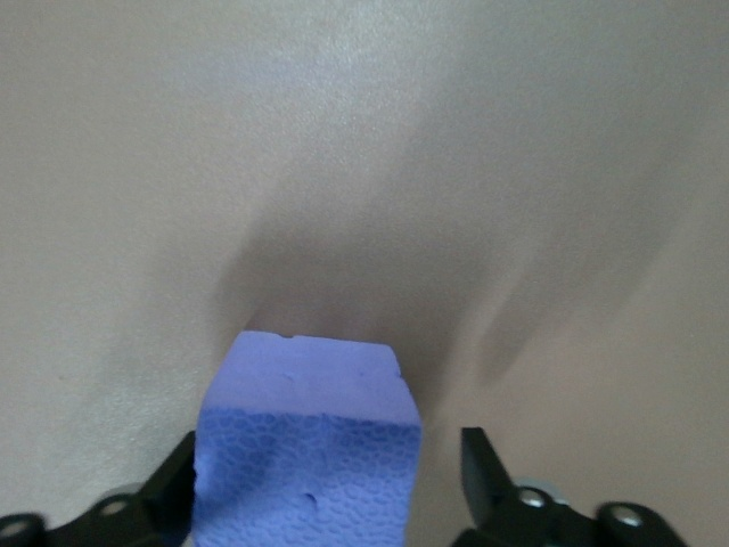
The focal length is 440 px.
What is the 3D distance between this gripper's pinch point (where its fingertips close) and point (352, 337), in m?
0.04

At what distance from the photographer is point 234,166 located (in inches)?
6.03

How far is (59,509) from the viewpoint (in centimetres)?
17.1

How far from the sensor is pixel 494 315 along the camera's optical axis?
172 mm

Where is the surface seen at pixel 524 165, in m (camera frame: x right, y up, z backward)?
(0.058, 0.040, -0.162)

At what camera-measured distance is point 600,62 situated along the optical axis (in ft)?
0.51

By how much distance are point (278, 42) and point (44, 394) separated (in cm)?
15.3

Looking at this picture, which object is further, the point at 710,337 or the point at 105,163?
the point at 710,337

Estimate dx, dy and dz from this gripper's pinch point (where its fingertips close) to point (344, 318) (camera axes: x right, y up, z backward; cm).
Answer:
(0.2, 4.3, -0.3)

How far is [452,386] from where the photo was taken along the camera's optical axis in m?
0.18

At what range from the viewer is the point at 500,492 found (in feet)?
0.37

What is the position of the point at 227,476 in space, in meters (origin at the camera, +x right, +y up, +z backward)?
(-0.035, -0.051, -0.110)

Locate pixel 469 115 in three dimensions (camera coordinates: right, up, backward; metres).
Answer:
(0.037, 0.057, -0.157)

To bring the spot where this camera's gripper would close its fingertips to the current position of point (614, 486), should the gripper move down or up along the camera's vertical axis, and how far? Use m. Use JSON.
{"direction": "down", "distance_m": 0.033}

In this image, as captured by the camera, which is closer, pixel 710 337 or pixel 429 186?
pixel 429 186

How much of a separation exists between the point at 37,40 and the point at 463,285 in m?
0.17

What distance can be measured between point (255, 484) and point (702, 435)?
0.631 ft

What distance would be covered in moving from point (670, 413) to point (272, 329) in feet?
0.56

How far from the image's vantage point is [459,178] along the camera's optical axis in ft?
0.53

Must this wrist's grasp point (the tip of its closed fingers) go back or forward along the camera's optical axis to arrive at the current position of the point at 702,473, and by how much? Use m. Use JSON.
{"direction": "forward", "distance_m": 0.031}

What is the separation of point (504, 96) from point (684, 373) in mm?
138

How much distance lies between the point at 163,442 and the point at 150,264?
70mm

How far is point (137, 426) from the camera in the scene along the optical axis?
16.8 centimetres

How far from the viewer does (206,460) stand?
0.11m

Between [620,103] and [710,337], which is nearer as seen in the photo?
[620,103]
